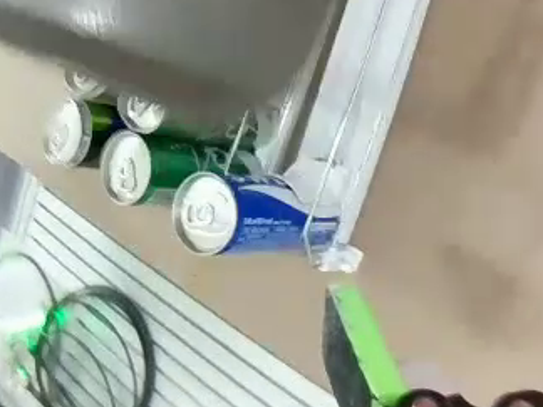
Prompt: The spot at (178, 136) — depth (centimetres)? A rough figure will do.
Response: approx. 43 cm

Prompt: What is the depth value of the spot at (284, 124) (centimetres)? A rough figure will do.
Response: approx. 50 cm

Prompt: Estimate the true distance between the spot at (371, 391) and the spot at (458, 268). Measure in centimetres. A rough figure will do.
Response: approx. 34 cm

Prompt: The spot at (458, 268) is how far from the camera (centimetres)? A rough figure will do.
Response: approx. 43 cm

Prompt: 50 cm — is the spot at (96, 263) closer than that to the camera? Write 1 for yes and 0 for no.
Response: 0

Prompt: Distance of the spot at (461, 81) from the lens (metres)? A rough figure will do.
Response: approx. 0.43 m

